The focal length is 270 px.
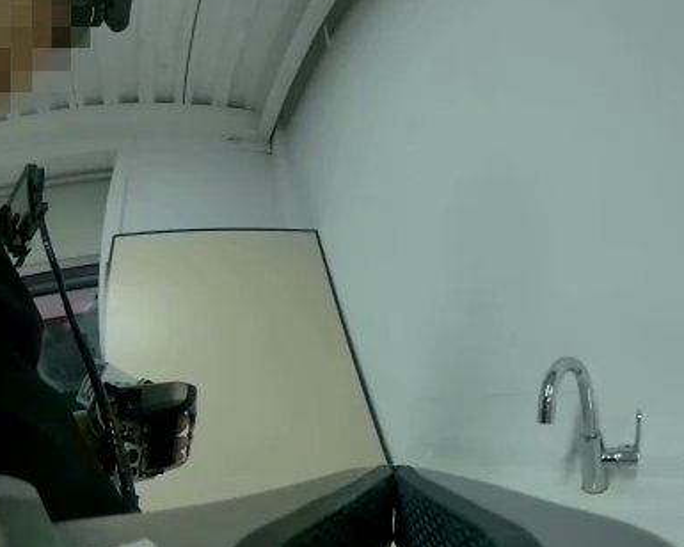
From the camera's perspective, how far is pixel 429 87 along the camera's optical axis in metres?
0.733

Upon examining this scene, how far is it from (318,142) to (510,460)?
5.151 feet

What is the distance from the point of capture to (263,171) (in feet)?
6.252

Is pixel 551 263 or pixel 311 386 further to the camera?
pixel 311 386

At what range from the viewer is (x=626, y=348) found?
28.2cm

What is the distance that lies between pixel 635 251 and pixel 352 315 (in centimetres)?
94.3

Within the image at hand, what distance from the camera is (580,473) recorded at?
28.7cm

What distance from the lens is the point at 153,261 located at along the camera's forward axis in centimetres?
101.2

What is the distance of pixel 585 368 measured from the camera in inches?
11.49

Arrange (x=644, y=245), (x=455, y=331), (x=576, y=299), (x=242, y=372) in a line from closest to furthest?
(x=644, y=245), (x=576, y=299), (x=455, y=331), (x=242, y=372)

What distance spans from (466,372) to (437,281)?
255mm

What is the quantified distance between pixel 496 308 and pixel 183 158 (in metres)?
1.982

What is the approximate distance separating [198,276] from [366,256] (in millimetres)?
658

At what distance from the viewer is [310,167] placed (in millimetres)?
1513

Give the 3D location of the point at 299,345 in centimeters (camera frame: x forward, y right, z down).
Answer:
(102.5, -17.0, 27.2)

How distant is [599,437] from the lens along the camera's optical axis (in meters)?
0.259

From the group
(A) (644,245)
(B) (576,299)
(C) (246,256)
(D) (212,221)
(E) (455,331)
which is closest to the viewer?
(A) (644,245)

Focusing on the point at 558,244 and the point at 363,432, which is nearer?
the point at 558,244

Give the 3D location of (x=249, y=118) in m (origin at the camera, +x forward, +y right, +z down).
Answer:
(1.932, -0.695, -1.143)

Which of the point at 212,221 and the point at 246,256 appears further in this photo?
the point at 212,221

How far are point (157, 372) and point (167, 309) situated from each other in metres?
0.228

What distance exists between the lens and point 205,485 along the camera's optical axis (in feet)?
2.109

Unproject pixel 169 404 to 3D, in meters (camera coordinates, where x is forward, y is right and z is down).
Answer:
(0.259, -0.197, 0.132)
